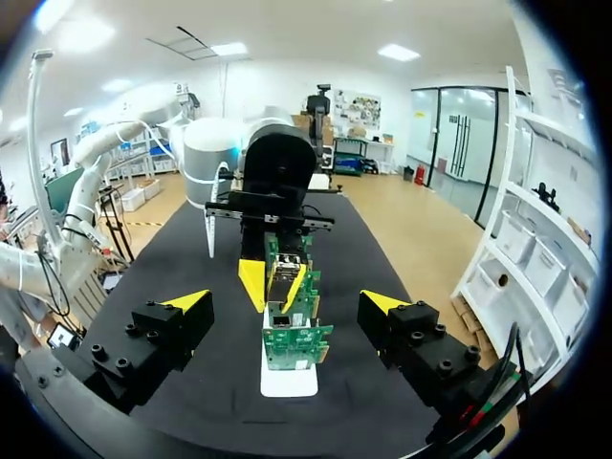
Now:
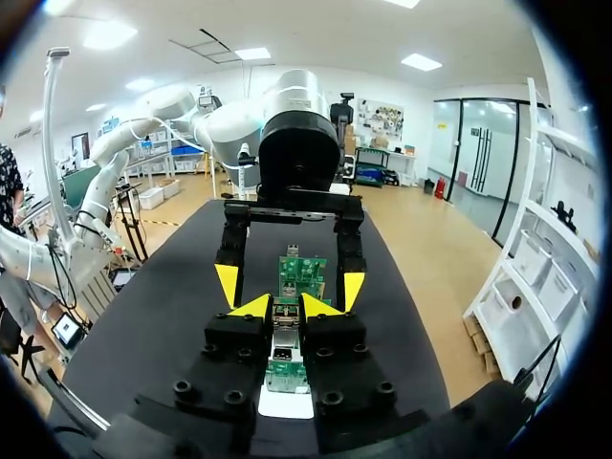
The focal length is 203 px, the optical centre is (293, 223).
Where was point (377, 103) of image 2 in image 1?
[353, 94]
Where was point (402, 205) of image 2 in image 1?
[382, 192]
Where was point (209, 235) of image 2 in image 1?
[192, 233]
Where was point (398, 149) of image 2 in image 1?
[376, 138]
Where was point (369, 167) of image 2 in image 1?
[348, 157]
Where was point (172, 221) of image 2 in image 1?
[155, 221]
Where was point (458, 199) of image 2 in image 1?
[438, 184]
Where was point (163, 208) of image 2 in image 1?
[145, 209]
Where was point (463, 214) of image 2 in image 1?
[444, 199]
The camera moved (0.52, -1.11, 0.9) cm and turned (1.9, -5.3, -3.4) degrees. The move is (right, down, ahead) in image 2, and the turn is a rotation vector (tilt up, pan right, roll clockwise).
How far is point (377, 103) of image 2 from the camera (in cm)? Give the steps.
Same point in image 1: (353, 94)
Lens distortion: too large to triangulate
Depth by eye ≈ 362.9 cm
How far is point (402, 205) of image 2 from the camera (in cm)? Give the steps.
Same point in image 1: (382, 192)
Lens distortion: too large to triangulate
Depth by eye ≈ 297.3 cm
